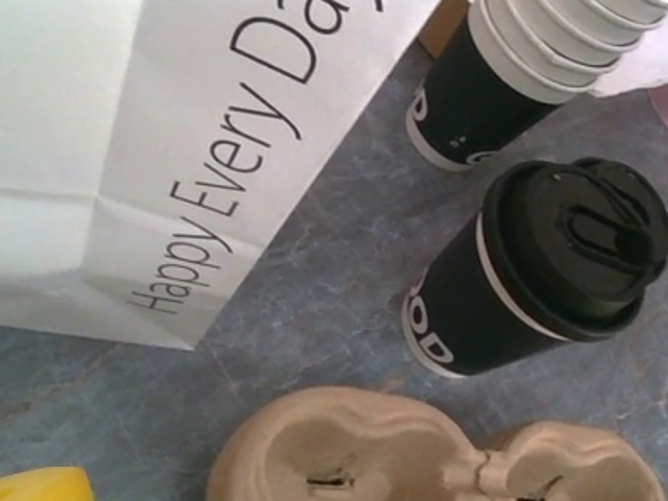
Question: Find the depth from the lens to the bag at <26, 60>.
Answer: 16.6 cm

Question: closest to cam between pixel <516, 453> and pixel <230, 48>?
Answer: pixel <230, 48>

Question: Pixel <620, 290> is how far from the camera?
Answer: 27.9 cm

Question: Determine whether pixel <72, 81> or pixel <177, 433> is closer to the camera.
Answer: pixel <72, 81>

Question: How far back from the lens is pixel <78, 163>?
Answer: 20.2 cm

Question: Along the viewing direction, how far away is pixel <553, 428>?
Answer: 29.9 cm

